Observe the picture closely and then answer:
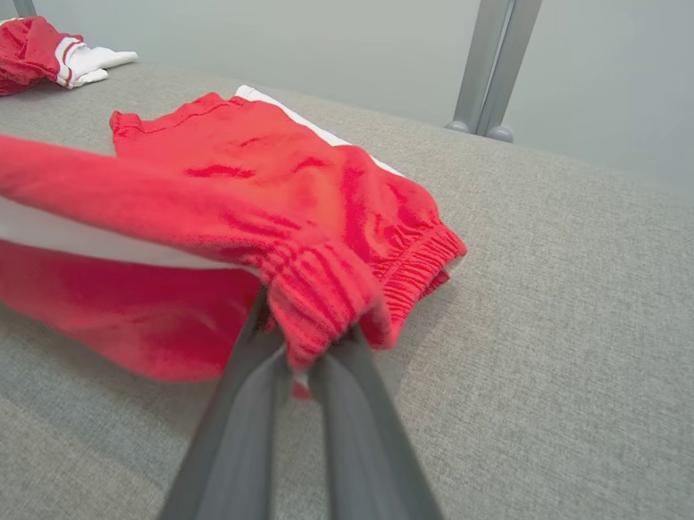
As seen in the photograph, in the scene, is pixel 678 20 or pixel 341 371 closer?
pixel 341 371

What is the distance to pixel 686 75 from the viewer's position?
0.546m

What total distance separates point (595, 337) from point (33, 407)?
0.265 metres

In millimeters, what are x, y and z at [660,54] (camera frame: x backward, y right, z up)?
(-542, 364, 240)

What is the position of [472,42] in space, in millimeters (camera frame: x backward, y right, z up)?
(-600, 167, 292)

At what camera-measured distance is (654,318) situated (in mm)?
243

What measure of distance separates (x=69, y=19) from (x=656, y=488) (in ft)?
3.657

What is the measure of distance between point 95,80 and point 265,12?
35.1cm

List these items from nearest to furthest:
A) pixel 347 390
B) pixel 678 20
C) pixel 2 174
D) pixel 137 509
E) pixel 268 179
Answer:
pixel 347 390 < pixel 2 174 < pixel 137 509 < pixel 268 179 < pixel 678 20

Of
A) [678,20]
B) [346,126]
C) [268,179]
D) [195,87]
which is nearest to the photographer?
[268,179]

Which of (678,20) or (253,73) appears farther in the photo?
(253,73)

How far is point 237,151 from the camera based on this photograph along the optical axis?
30.6 centimetres

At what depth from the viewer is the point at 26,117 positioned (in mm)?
357

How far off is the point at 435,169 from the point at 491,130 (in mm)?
387

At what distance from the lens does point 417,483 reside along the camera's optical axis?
0.059 metres

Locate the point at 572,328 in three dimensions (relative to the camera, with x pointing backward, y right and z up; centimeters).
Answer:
(-23.3, 10.9, -3.3)

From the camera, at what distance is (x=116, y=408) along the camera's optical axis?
7.20 inches

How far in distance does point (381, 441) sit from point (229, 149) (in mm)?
280

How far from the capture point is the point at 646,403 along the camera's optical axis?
207 millimetres

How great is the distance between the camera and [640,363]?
22.3 cm

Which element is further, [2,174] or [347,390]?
[2,174]

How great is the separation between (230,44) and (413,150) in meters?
0.533

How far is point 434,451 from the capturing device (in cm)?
18.3
